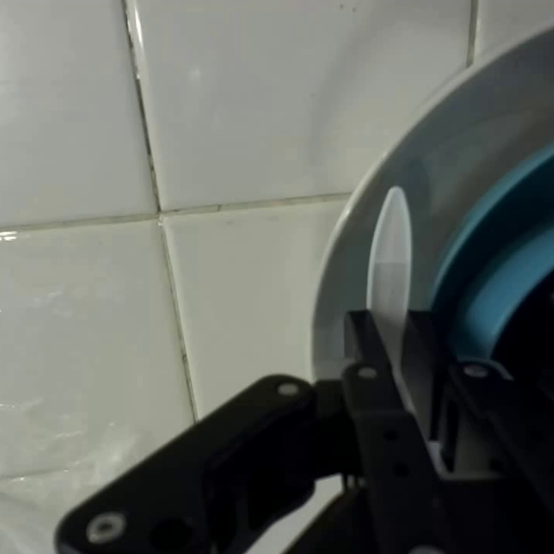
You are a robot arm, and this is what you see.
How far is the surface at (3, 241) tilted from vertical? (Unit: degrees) 90
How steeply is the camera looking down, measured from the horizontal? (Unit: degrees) 63
